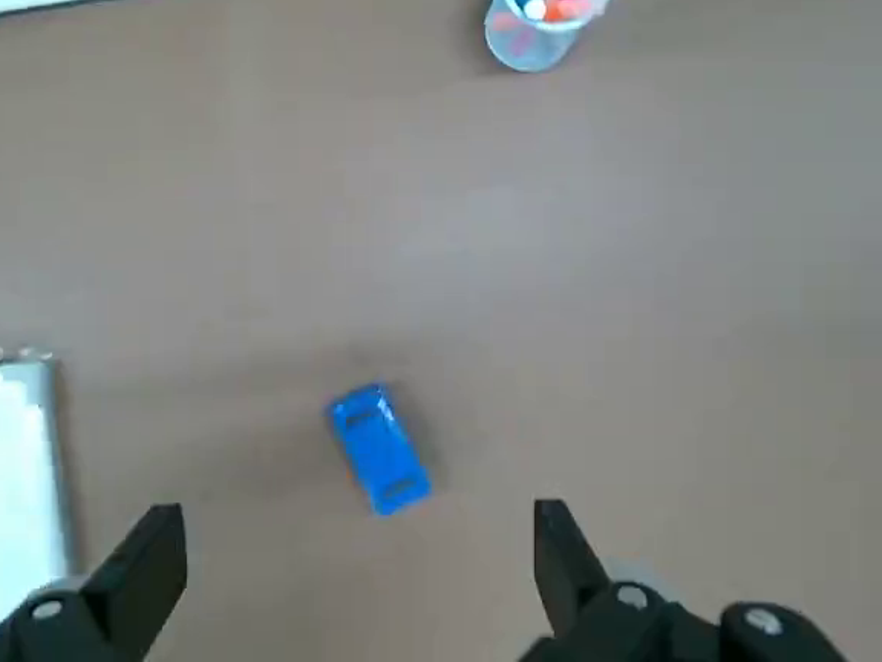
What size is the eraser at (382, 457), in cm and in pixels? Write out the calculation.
Real size ~ 11.1 cm
Edges: (351, 393), (406, 506)
Apparent size = sqrt((406 - 351)**2 + (506 - 393)**2) = 126 px
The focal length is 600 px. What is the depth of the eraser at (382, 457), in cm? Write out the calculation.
Distance from the camera = focal length * real size / apparent size = 600 * 11.1 / 126 = 52.9 cm
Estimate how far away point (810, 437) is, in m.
0.547
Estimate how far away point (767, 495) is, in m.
0.549
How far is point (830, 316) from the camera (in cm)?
54.6
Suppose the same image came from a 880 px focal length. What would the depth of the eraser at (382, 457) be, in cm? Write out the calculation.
Distance from the camera = focal length * real size / apparent size = 880 * 11.1 / 126 = 77.5 cm
